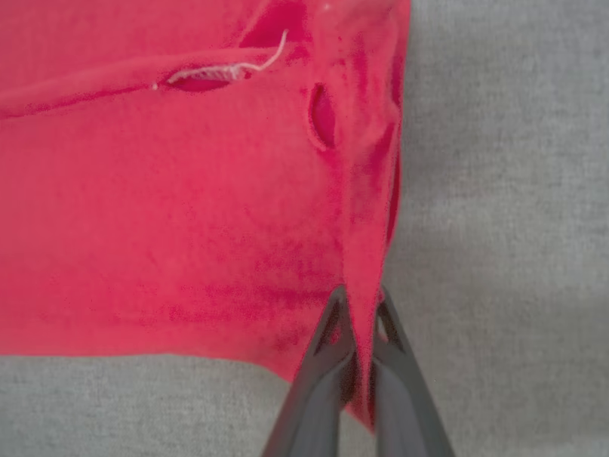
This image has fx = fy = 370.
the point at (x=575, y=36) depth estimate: 105 millimeters.
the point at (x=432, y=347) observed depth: 115 millimeters.
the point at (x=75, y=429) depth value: 152 millimeters.
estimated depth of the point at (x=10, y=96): 148 millimeters.
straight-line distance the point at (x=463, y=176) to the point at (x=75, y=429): 173 millimeters.
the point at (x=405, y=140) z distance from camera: 116 millimeters.
